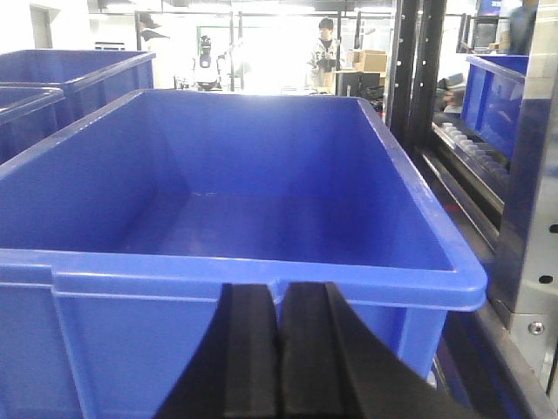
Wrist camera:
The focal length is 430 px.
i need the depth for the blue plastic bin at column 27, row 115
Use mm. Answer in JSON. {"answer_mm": 583}
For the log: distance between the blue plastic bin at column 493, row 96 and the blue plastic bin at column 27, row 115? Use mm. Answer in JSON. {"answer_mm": 872}
